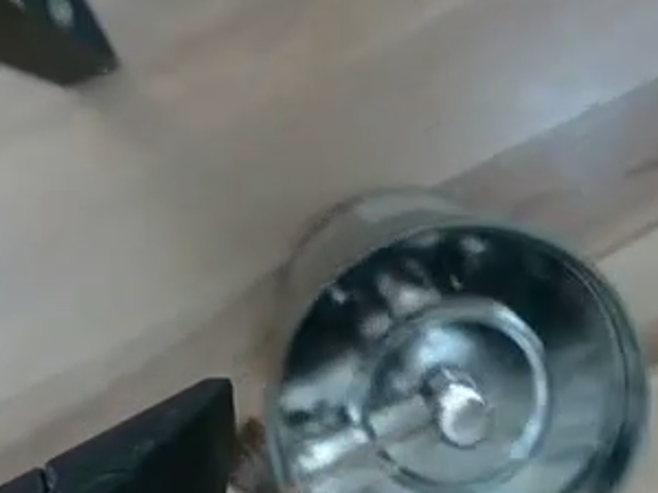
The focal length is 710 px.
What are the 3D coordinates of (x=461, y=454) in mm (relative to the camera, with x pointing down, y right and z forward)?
(42, 27, 139)

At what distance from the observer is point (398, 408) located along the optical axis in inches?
5.40

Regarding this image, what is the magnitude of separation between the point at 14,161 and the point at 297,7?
0.09 metres

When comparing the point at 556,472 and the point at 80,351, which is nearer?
the point at 556,472

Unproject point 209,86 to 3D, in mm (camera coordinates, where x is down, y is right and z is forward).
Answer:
(-45, -33, 210)

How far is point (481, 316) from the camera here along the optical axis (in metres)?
0.14

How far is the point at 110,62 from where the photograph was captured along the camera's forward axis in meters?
0.21

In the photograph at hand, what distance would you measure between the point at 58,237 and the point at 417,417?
0.13 m

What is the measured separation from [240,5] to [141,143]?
0.05 meters

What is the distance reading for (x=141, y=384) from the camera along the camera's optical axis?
0.727 ft

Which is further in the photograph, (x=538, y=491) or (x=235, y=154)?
(x=235, y=154)

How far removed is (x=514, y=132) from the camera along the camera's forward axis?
0.702 feet

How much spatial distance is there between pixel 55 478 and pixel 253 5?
0.531ft

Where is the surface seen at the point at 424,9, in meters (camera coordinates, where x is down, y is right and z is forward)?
(-0.068, 0.028, 0.209)

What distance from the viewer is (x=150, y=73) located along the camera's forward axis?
209 millimetres

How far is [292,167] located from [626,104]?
0.10 m

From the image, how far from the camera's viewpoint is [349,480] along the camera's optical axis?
13.7 cm

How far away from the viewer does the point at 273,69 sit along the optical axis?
21.0 centimetres

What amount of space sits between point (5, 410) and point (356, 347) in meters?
0.14

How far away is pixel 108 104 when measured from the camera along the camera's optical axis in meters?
0.21

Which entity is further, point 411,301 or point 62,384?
point 62,384
